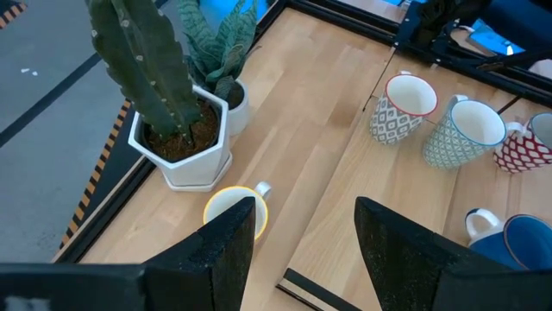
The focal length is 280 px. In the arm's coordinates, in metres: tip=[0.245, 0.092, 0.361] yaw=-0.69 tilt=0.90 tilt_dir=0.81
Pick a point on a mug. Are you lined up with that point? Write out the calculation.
Mug: at (222, 201)
Where the gripper would land if lowered vertically: (264, 298)
Error right in the image ≈ -0.067 m
Error up in the image ≈ 0.114 m
Image right, in the arm's axes = (cos(yaw), sin(yaw)) = (cos(-0.69), sin(-0.69)) = (0.771, -0.637)
Image up, in the arm's axes = (-sin(yaw), cos(yaw)) = (0.637, 0.771)
Move = error right * image right + error up * image up = -0.067 * (0.771, -0.637) + 0.114 * (0.637, 0.771) = (0.021, 0.131) m
Target = tip + move = (0.245, 0.092) + (0.021, 0.131) = (0.266, 0.223) m
Length of the move = sqrt(0.021^2 + 0.131^2) = 0.133 m
Lined up (within 0.02 m)? 0.133 >= 0.02, so no
